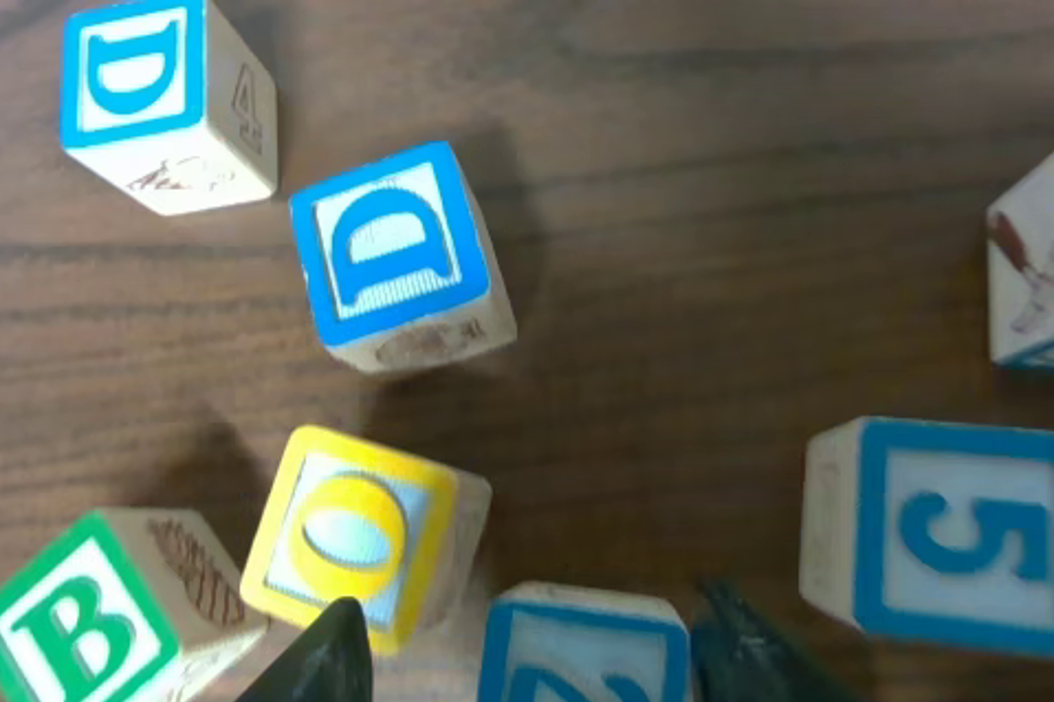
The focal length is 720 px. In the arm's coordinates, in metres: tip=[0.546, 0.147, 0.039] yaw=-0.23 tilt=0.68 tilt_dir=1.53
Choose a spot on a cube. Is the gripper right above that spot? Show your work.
Cube: pixel (945, 518)
Where the gripper would land: (517, 649)
Offset right in the image: about 0.058 m
Offset up in the image: about 0.018 m
Image right, in the arm's axes = (cos(yaw), sin(yaw)) = (cos(-0.23), sin(-0.23)) = (0.974, -0.228)
Image up, in the arm's axes = (-sin(yaw), cos(yaw)) = (0.228, 0.974)
Move = offset right * image right + offset up * image up = 0.058 * (0.974, -0.228) + 0.018 * (0.228, 0.974) = (0.061, 0.004) m
New position = tip + move = (0.546, 0.147) + (0.061, 0.004) = (0.607, 0.151) m
Distance to move = sqrt(0.061^2 + 0.004^2) = 0.061 m
Lined up (within 0.02 m)? 0.061 >= 0.02, so no
